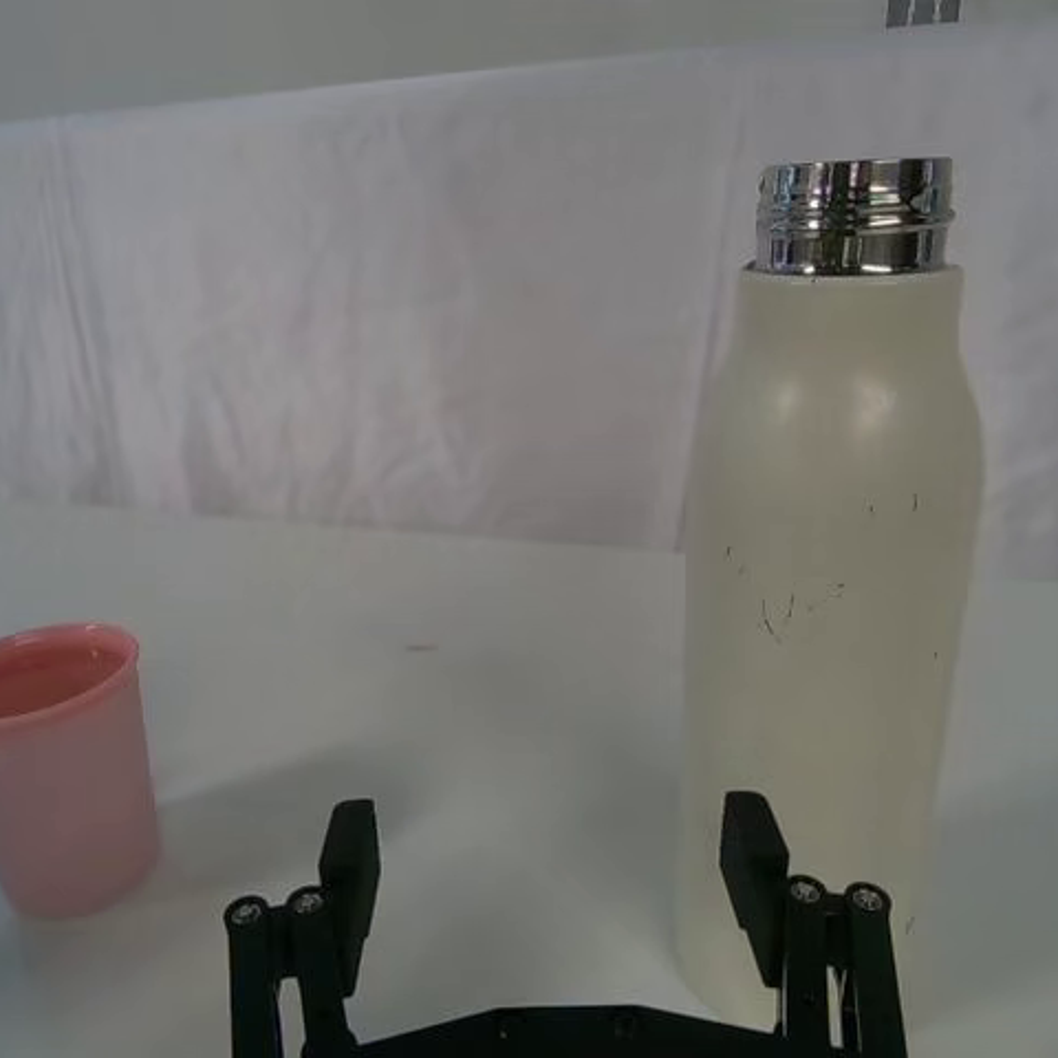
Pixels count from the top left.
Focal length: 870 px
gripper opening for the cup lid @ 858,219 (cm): 2.3
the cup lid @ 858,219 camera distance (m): 0.185
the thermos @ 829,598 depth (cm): 19.8
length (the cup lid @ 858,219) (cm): 4.1
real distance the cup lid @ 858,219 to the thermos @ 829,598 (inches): 3.3
